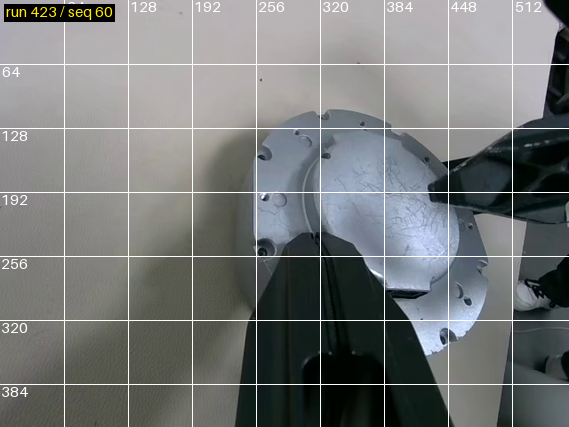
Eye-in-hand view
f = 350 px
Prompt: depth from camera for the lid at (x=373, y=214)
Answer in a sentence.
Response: I'd say 0.113m.

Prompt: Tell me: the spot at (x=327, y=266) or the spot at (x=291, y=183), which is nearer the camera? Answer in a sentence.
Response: The spot at (x=327, y=266) is closest.

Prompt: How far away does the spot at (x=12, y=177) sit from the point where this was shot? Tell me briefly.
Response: Somewhere near 0.107m.

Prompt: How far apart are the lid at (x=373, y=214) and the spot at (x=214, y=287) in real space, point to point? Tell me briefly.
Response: About 0.058m.

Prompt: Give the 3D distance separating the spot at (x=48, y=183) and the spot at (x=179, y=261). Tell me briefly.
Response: Best guess: 0.048m.

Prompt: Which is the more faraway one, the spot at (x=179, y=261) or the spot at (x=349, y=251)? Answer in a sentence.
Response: The farther one is the spot at (x=179, y=261).

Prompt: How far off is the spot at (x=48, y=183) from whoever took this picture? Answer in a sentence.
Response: The depth is 0.110m.

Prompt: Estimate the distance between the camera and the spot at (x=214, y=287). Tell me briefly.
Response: Roughly 0.118m from the viewpoint.

